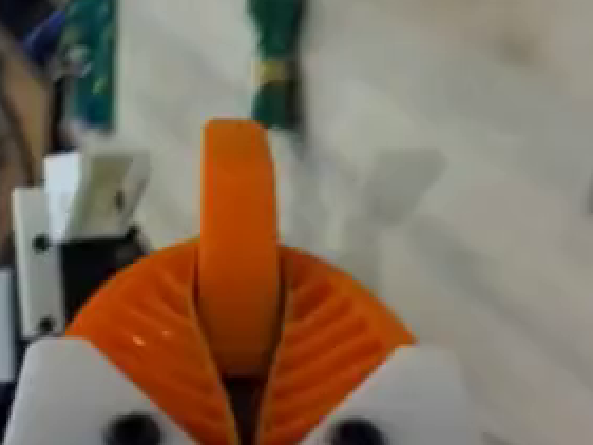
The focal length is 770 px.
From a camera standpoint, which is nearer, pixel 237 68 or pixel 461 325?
pixel 461 325

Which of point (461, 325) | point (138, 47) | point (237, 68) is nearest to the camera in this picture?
point (461, 325)

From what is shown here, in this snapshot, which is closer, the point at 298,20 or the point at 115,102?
the point at 298,20

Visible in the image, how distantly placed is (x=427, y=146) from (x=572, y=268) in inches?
4.08

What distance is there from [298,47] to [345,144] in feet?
0.269

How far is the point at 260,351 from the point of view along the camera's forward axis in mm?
174

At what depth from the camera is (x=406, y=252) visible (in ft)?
1.389

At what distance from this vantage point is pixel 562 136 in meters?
0.334

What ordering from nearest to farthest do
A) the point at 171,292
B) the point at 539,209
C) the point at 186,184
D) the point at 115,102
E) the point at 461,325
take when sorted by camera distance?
the point at 171,292 < the point at 539,209 < the point at 461,325 < the point at 186,184 < the point at 115,102

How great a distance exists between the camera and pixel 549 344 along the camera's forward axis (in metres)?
0.345

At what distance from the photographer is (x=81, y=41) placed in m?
0.874

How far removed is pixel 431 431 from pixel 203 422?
42 mm

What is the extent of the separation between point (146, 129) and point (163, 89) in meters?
0.060

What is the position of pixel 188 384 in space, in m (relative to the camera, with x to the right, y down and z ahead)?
(-0.022, 0.033, 0.156)

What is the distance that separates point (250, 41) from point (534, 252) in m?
0.290

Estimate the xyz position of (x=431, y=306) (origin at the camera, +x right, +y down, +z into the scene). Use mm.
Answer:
(69, 44, 409)

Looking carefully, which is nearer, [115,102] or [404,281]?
[404,281]

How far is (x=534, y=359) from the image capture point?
1.155 ft

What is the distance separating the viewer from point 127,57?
783 millimetres

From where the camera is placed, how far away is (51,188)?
1.153 feet

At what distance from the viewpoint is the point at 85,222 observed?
1.140 feet

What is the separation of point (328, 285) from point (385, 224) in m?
0.266

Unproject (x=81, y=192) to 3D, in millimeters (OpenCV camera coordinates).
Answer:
(-96, -13, 336)
